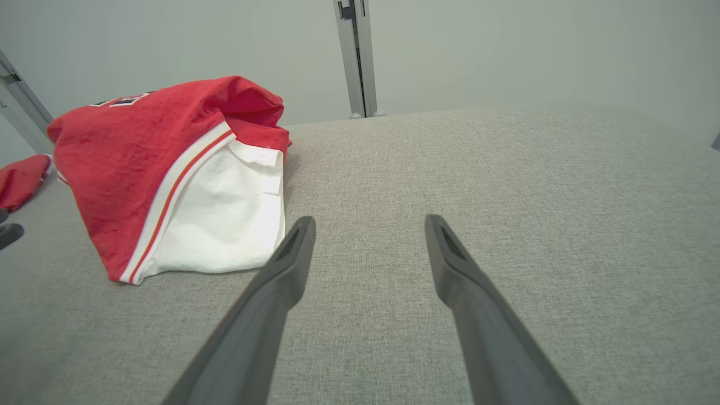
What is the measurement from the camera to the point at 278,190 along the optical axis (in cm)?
25.6

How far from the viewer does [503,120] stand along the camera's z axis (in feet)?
1.209

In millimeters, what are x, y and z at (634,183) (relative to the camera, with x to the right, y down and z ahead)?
(249, -16, 243)

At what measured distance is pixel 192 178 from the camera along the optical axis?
234 mm

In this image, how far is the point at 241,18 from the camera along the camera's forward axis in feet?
2.154

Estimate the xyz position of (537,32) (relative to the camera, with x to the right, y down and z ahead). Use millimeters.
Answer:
(416, -395, 635)

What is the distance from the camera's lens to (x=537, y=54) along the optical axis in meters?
0.663

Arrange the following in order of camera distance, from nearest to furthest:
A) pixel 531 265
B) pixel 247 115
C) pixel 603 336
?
1. pixel 603 336
2. pixel 531 265
3. pixel 247 115

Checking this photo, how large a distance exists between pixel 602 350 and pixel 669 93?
0.947 metres

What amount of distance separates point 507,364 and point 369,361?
0.123 meters

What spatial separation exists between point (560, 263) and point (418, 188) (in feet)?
0.414

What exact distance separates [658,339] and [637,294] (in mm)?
29

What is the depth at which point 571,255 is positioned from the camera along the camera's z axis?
0.639 feet

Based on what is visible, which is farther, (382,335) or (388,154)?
(388,154)

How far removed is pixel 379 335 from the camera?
17.1 centimetres

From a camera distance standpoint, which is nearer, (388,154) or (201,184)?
(201,184)

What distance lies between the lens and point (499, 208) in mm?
235

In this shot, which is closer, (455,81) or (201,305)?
(201,305)

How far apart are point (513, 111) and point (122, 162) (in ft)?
1.493

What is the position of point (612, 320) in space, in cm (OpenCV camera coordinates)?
(15.1, 7.2, 16.0)

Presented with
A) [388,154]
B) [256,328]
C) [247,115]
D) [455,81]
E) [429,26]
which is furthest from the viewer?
[455,81]

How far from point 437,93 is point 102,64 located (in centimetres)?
92.8

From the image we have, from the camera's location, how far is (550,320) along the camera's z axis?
165mm
